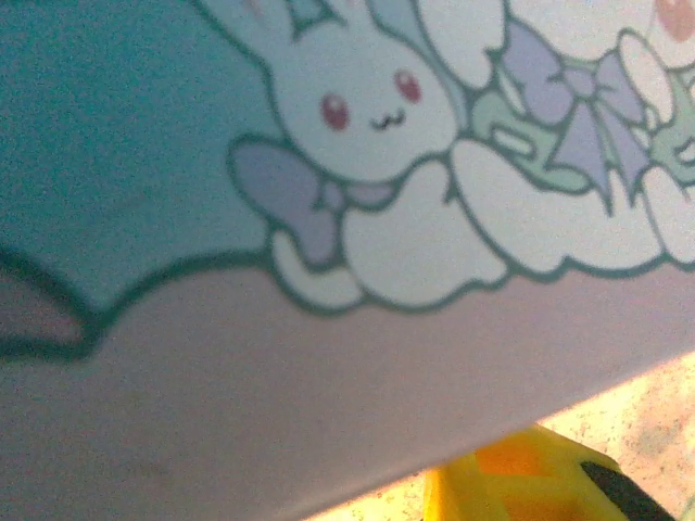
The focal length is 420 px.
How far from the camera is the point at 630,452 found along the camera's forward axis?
0.249 metres

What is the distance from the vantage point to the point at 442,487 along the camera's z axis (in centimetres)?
5.7

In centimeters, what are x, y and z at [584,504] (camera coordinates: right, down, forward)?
(3.0, 3.1, 5.3)

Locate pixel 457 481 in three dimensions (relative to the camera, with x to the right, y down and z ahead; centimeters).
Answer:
(1.5, 3.0, 5.7)

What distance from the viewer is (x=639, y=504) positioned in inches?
2.08

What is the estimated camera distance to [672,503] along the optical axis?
28.4 centimetres

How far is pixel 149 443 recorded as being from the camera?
0.034 m

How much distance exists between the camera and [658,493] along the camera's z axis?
27.3 centimetres

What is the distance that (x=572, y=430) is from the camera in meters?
0.217

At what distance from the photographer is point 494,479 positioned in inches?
2.27

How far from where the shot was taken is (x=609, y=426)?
234 millimetres

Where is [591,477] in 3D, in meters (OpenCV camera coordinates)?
(0.034, 0.030, 0.058)
